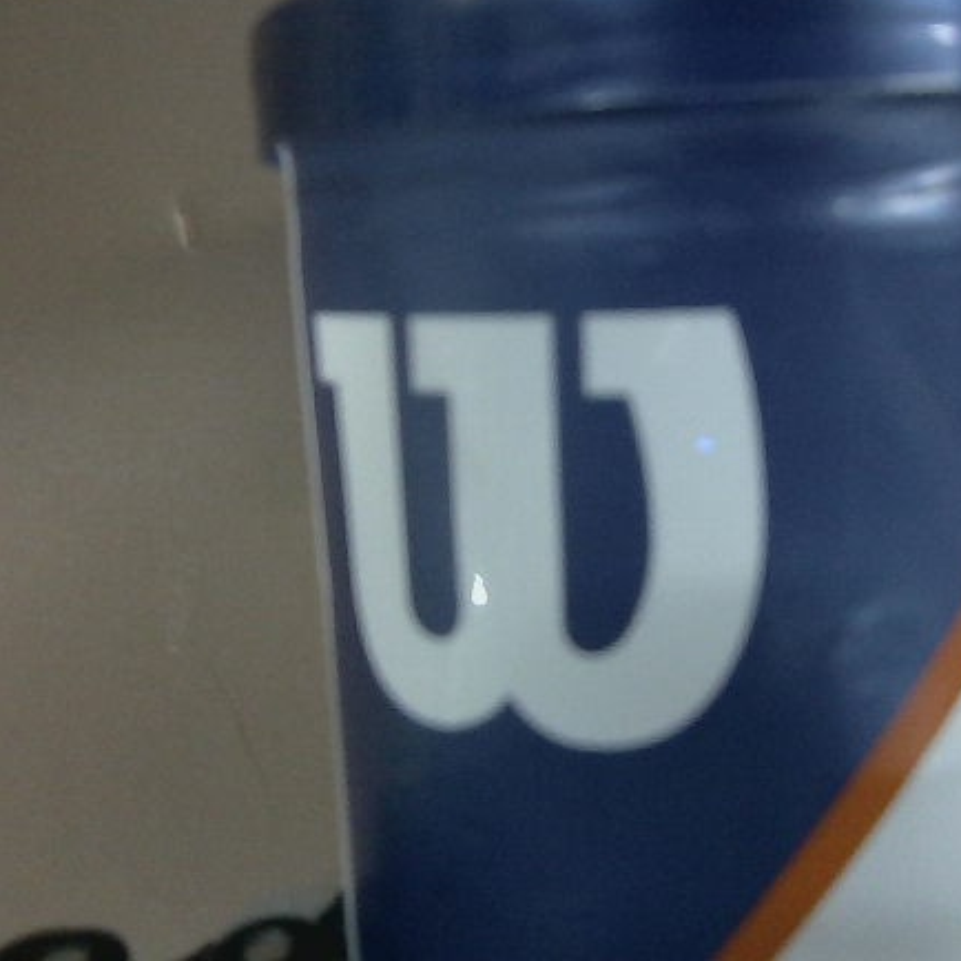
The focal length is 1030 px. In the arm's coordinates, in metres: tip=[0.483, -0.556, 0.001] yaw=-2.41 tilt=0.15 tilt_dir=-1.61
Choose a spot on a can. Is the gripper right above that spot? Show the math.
Can: pixel (698, 231)
Spot straight below the gripper: (678, 803)
Offset right in the image ≈ -0.002 m
Offset up in the image ≈ 0.083 m
Image right, in the arm's axes = (cos(yaw), sin(yaw)) = (cos(-2.41), sin(-2.41)) = (-0.744, -0.668)
Image up, in the arm's axes = (-sin(yaw), cos(yaw)) = (0.668, -0.744)
Move = offset right × image right + offset up × image up = -0.002 × (-0.744, -0.668) + 0.083 × (0.668, -0.744) = (0.057, -0.060) m
New position = tip + move = (0.483, -0.556) + (0.057, -0.060) = (0.540, -0.616) m
Length of the move = √(0.057² + (-0.060)²) = 0.083 m
Lined up (within 0.02 m)? 0.083 ≥ 0.02, so no
